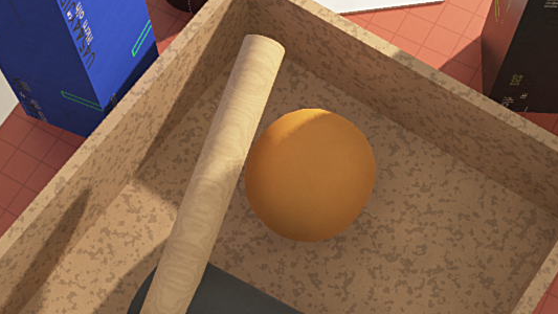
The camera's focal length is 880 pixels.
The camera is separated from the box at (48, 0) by 44.1 centimeters.
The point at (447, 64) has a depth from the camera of 62.2 centimeters.
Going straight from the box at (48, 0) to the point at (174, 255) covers 15.0 centimeters.
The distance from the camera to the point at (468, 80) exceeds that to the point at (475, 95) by 9.1 centimeters.
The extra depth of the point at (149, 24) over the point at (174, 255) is 9.3 centimeters.
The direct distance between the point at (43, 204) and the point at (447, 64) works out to 29.4 centimeters.
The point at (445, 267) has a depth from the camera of 55.6 centimeters.
